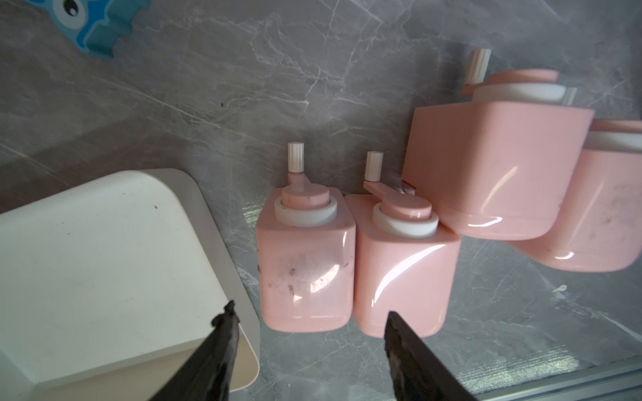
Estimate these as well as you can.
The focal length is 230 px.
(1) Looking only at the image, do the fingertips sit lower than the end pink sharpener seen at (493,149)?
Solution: Yes.
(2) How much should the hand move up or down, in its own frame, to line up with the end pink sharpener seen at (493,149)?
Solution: You'd move 6.0 cm up.
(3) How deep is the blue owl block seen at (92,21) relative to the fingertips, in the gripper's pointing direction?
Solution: That'd be 9.9 cm.
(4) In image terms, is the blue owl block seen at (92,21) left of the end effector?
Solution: yes
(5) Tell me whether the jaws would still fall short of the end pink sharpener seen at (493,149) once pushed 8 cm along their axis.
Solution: no
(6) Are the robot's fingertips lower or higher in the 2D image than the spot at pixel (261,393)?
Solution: In the 2D image, the robot's fingertips appear higher than the spot at pixel (261,393).
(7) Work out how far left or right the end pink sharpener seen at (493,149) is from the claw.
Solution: 8.1 cm right or so.
